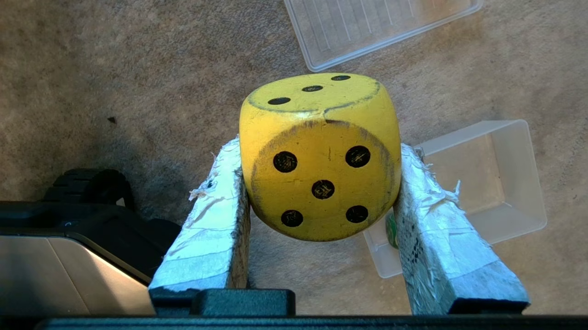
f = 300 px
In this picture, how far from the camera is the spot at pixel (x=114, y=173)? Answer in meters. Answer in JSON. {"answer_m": 0.479}
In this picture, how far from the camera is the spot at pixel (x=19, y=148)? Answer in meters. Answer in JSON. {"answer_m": 0.512}
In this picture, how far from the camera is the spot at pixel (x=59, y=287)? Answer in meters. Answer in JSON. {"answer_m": 0.294}
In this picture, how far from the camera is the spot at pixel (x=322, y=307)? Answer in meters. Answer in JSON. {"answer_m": 0.577}
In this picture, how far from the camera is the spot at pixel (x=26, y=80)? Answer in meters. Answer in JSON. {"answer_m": 0.483}
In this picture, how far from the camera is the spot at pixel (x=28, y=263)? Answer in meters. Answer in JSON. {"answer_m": 0.287}
